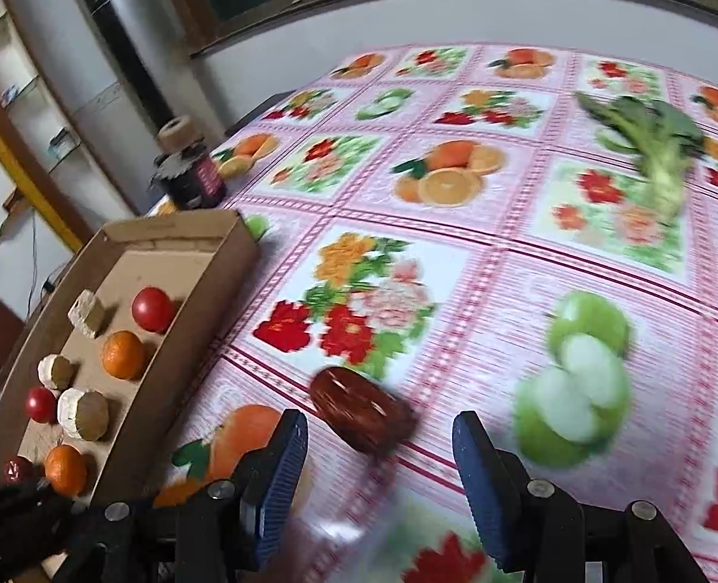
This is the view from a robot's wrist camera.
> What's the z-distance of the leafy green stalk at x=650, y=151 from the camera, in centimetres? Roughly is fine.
Approx. 18 centimetres.
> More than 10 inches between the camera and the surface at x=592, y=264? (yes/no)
No.
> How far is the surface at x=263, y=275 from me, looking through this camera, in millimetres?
Approx. 242 millimetres.
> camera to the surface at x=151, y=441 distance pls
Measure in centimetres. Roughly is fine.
Approx. 17 centimetres.
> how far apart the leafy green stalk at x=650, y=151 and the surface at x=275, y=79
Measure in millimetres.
Approx. 1752 millimetres.
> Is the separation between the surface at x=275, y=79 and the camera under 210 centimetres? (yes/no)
Yes.
